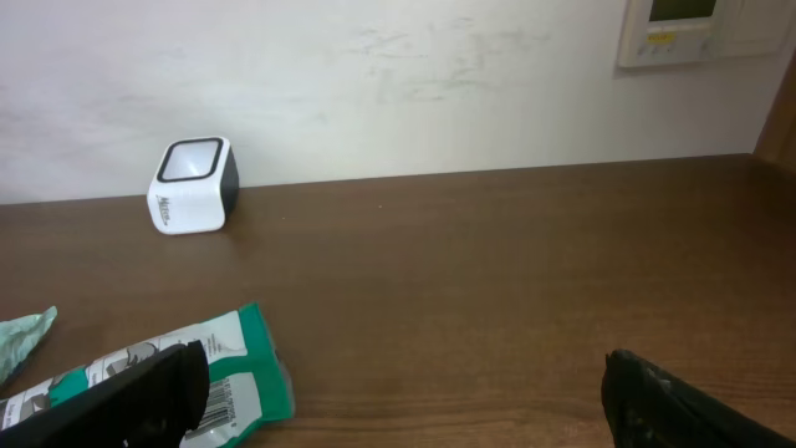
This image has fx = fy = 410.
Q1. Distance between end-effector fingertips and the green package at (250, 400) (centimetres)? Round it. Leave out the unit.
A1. 22

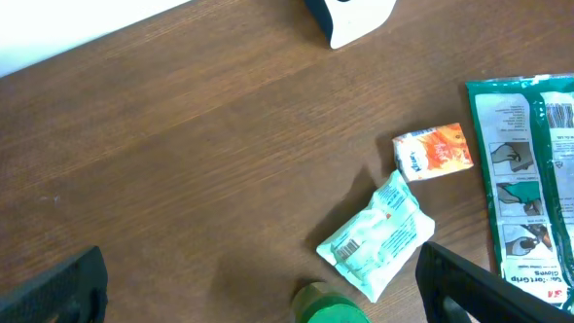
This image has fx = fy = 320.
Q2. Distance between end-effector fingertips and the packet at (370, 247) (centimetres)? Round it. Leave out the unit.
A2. 28

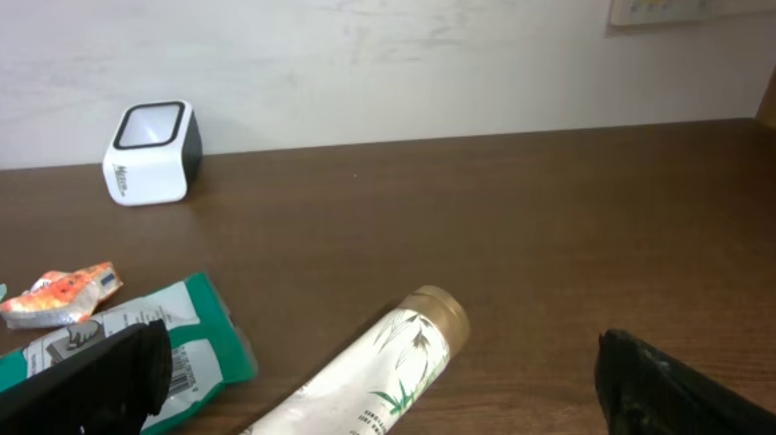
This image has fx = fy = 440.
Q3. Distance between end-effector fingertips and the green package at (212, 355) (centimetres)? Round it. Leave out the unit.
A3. 24

